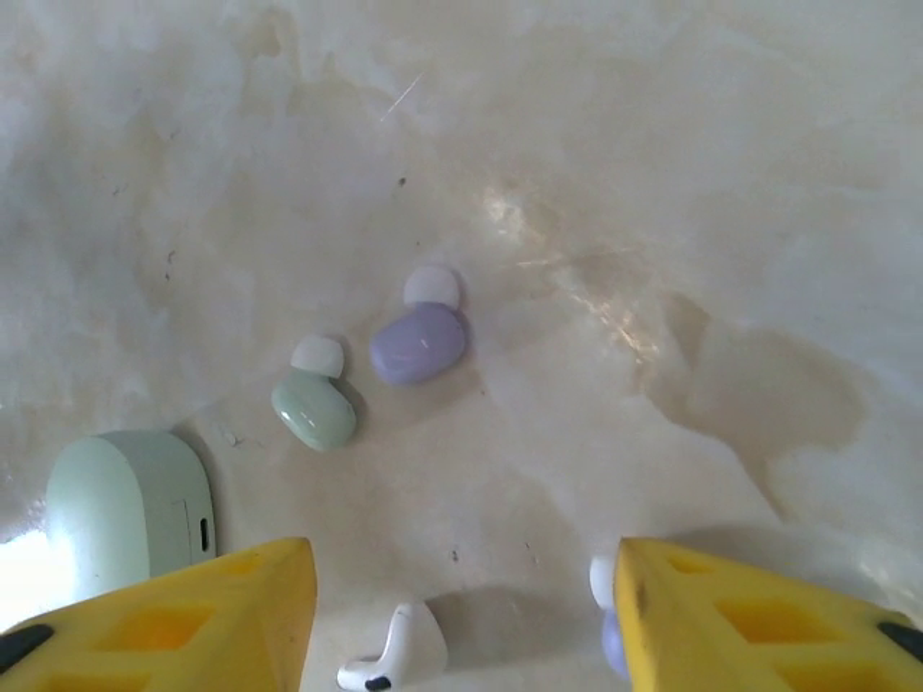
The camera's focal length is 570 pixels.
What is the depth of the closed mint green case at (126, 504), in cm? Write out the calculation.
Actual size ≈ 4.3 cm
Opposite edges: (46, 530), (208, 479)
Apparent size = √((208 − 46)² + (530 − 479)²) = 170 px
Depth = focal length × actual size / apparent size = 570 × 4.3 / 170 = 14.4 cm
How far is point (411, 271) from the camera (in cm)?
13.4
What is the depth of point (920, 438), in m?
0.094
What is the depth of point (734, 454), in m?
0.106
